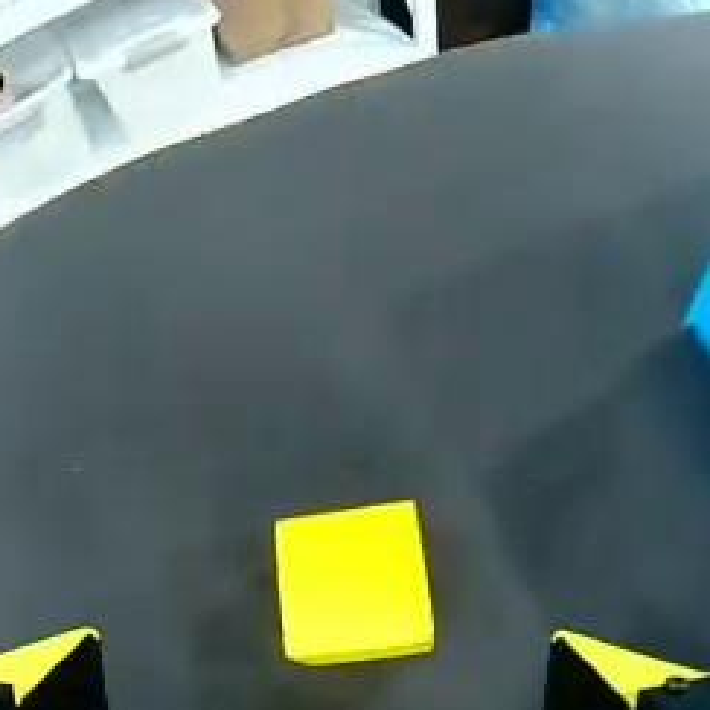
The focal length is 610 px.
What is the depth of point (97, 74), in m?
1.00
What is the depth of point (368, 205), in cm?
21.2
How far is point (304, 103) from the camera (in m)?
0.25
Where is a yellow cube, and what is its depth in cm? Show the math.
Location: (347, 565)
Endpoints: (344, 511), (360, 658)
Size in pixels = √((360 − 344)² + (658 − 511)²) = 148 px
True size ≈ 3.2 cm
Distance = focal length × true size / size in pixels = 610 × 3.2 / 148 = 13.2 cm
